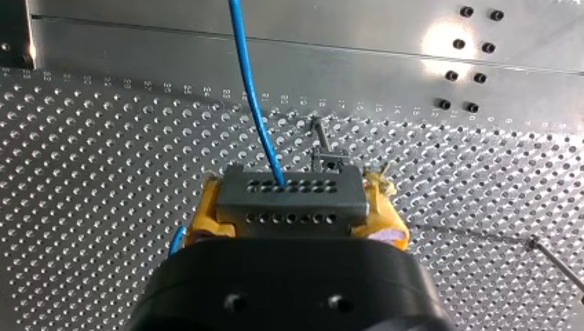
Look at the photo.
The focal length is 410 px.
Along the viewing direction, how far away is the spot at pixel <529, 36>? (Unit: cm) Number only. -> 41.0
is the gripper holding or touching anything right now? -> looks like a blue cable, but it's hard to be sure
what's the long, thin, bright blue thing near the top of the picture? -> it looks like a blue cable or cord.
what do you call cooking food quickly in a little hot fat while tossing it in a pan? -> sautéing
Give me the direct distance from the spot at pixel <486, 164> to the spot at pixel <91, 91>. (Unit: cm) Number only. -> 43.0
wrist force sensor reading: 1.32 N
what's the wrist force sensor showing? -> 1.32 N
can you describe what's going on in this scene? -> the camera looks past a black gripper body with a dark grey block and yellow parts at its end. behind it is a shiny metal surface covered in rows of holes, with a couple of thin metal rods on it. a bright blue cable runs down from the top towards the block.
